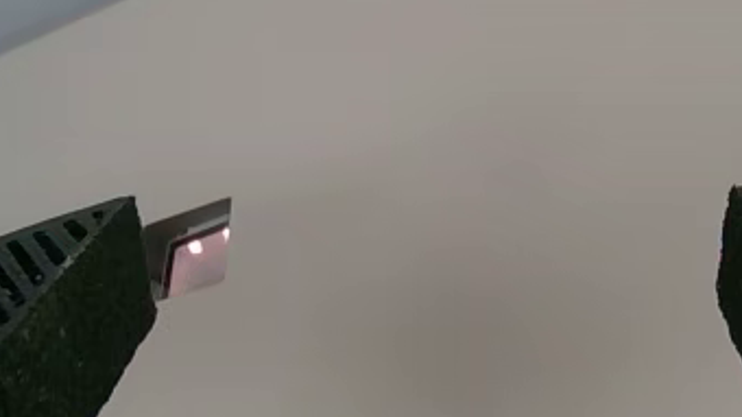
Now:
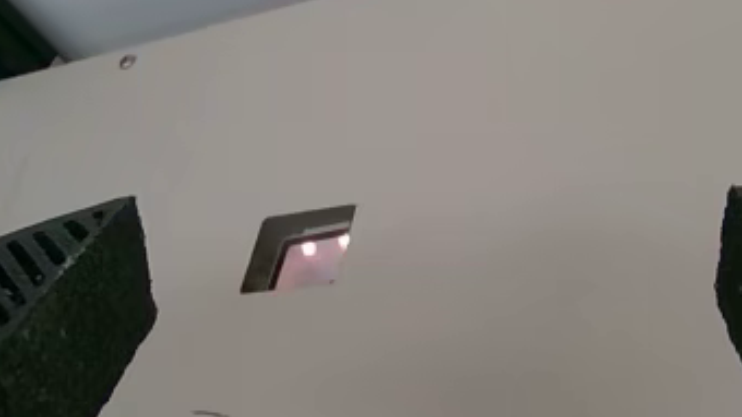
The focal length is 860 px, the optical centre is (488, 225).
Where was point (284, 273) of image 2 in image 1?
[175, 276]
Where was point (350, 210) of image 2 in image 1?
[226, 203]
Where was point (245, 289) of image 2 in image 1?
hidden
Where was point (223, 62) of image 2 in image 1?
[77, 66]
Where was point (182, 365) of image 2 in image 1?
hidden
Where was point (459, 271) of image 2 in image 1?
[343, 247]
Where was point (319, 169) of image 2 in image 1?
[192, 164]
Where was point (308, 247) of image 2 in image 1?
[195, 246]
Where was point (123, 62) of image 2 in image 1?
out of view
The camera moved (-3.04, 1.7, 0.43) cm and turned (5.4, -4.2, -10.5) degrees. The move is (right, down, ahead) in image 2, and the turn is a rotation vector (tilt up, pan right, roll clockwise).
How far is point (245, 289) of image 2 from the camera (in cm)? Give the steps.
Match in image 1: hidden, so can't triangulate
Depth ~ 46.6 cm
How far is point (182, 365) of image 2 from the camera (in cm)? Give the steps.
Match in image 1: hidden, so can't triangulate
Depth ~ 44.9 cm
